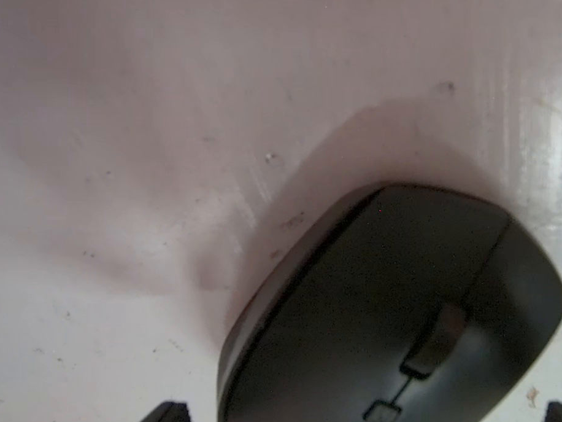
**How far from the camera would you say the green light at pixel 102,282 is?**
I can't spot any green light.

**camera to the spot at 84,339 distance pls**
approx. 14.4 cm

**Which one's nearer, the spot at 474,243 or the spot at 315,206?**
the spot at 474,243

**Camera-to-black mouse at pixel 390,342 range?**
approx. 7.6 cm

